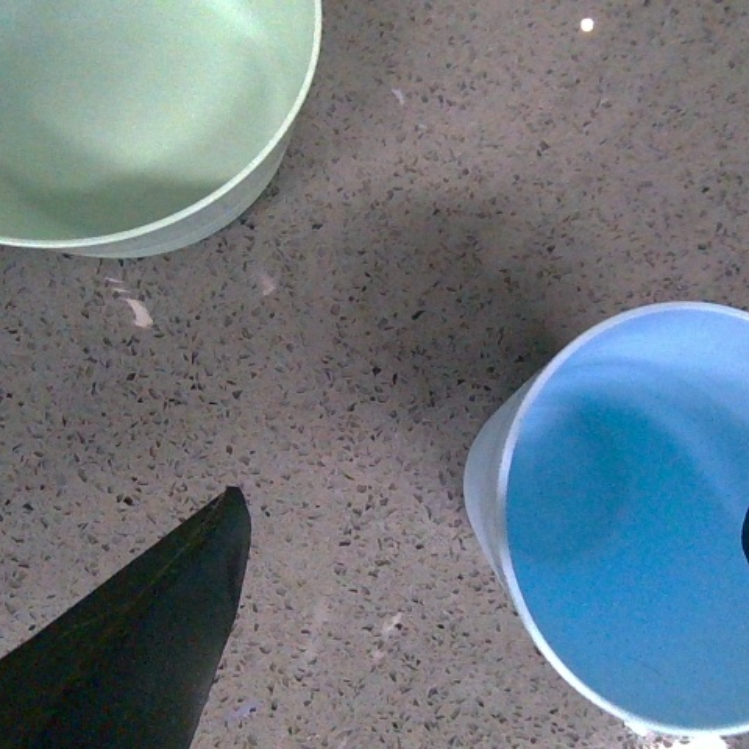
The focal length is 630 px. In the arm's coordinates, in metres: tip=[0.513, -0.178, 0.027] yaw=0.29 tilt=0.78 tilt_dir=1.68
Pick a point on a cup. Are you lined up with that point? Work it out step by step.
Cup: pixel (615, 476)
Where the gripper would land if lowered straight down: (479, 515)
Error right in the picture ≈ 0.064 m
Error up in the picture ≈ 0.015 m
Picture right, in the arm's axes = (cos(yaw), sin(yaw)) = (cos(0.29), sin(0.29)) = (0.958, 0.286)
Picture up, in the arm's axes = (-sin(yaw), cos(yaw)) = (-0.286, 0.958)
Move = error right * picture right + error up * picture up = 0.064 * (0.958, 0.286) + 0.015 * (-0.286, 0.958) = (0.057, 0.033) m
Target = tip + move = (0.513, -0.178) + (0.057, 0.033) = (0.570, -0.145) m
Length of the move = sqrt(0.057^2 + 0.033^2) = 0.066 m
Lined up (within 0.02 m)? 0.066 >= 0.02, so no
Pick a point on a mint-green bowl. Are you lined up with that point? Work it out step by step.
Mint-green bowl: pixel (113, 128)
Where the gripper would land if lowered straight down: (479, 515)
Error right in the picture ≈ -0.094 m
Error up in the picture ≈ 0.111 m
Picture right, in the arm's axes = (cos(yaw), sin(yaw)) = (cos(0.29), sin(0.29)) = (0.958, 0.286)
Picture up, in the arm's axes = (-sin(yaw), cos(yaw)) = (-0.286, 0.958)
Move = error right * picture right + error up * picture up = -0.094 * (0.958, 0.286) + 0.111 * (-0.286, 0.958) = (-0.122, 0.079) m
Target = tip + move = (0.513, -0.178) + (-0.122, 0.079) = (0.391, -0.099) m
Length of the move = sqrt((-0.122)^2 + 0.079^2) = 0.145 m
Lined up (within 0.02 m)? 0.145 >= 0.02, so no
